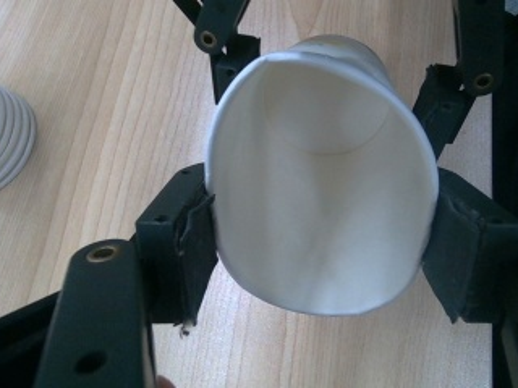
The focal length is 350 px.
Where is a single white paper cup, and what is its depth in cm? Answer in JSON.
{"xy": [321, 194], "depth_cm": 13.2}
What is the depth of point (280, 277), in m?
0.10
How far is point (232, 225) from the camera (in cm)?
9.9
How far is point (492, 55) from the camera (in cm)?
8.4
